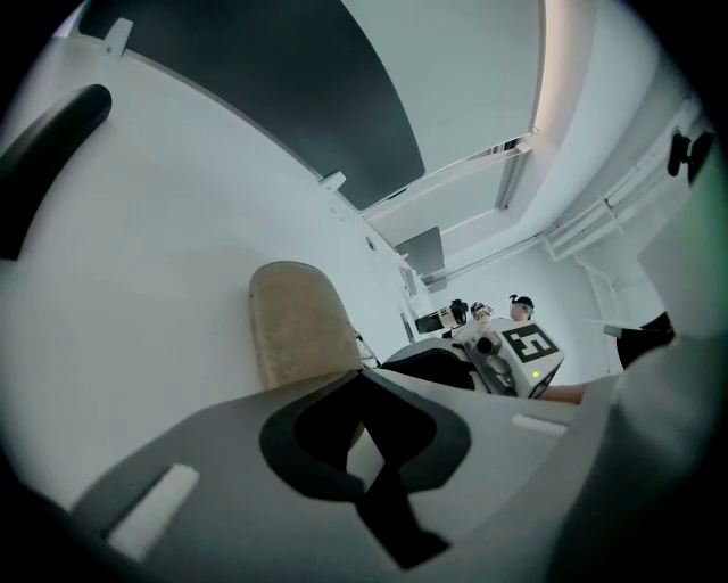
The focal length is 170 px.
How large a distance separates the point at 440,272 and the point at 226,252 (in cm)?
209.5

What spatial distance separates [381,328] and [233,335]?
29.4cm

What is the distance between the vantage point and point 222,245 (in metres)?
0.127

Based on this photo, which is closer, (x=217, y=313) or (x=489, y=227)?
(x=217, y=313)

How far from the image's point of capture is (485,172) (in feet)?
2.447

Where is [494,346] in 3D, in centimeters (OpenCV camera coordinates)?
(14.3, 6.0, 15.1)

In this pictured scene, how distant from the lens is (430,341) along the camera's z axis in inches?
7.96

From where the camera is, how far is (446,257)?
1378 millimetres

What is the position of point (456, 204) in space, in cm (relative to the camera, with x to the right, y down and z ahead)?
(66.6, -58.7, 101.9)

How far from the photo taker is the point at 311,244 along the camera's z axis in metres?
0.255

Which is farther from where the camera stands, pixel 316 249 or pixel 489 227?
pixel 489 227

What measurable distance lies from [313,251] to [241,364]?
0.609ft

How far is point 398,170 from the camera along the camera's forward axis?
397 millimetres

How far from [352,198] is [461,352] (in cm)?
46.7

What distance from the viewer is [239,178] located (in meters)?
0.164

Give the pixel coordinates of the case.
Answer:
(297,323)

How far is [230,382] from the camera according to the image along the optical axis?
96mm
